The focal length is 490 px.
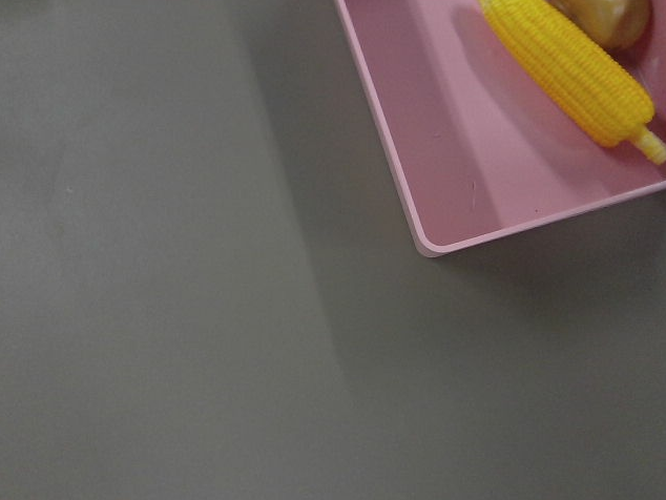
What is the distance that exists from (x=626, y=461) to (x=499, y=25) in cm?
35.6

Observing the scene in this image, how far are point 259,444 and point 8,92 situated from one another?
373 millimetres

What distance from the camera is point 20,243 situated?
41.8 cm

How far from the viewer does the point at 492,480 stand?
37.7cm

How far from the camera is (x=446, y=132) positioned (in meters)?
0.401

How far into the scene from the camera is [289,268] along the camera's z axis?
401 mm

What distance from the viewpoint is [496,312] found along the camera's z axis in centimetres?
38.9

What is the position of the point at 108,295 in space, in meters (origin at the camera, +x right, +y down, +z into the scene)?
(-0.188, 0.038, 0.409)

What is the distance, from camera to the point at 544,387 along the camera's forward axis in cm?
38.2

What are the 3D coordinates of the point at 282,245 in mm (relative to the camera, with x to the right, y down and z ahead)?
(-42, -4, 403)

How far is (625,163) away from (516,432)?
231mm

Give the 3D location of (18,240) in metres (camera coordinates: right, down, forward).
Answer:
(-0.270, -0.009, 0.418)

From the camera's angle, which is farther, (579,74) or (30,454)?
(30,454)

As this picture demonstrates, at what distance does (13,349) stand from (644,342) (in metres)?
0.514

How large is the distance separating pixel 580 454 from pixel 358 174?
27.9 cm

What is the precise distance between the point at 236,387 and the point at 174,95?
25.2 cm

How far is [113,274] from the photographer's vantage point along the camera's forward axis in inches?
16.16

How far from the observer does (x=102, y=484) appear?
39.7cm

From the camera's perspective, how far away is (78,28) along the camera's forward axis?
0.430 metres
